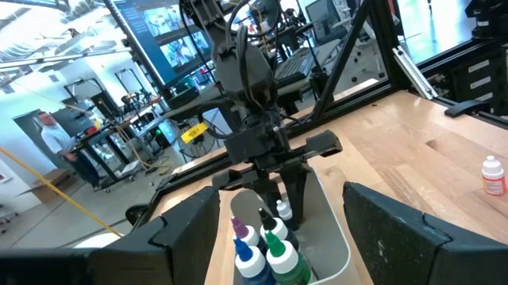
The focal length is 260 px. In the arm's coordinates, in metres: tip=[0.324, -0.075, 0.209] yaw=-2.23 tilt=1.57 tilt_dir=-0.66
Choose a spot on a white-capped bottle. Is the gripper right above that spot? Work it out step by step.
White-capped bottle: at (493, 171)
Where the gripper would land: below the image
Gap right in the image ≈ 0.202 m
Gap up in the image ≈ 0.160 m
Image right, in the arm's axes = (cos(yaw), sin(yaw)) = (cos(-2.23), sin(-2.23)) = (-0.612, -0.790)
Image up, in the arm's axes = (-sin(yaw), cos(yaw)) = (0.790, -0.612)
Move = gap right * image right + gap up * image up = 0.202 * (-0.612, -0.790) + 0.160 * (0.790, -0.612) = (0.003, -0.258) m
Goal = tip + move = (0.324, -0.075) + (0.003, -0.258) = (0.327, -0.333) m
Distance to move = sqrt(0.003^2 + (-0.258)^2) = 0.258 m
Lined up (within 0.02 m)? 0.258 >= 0.02, so no
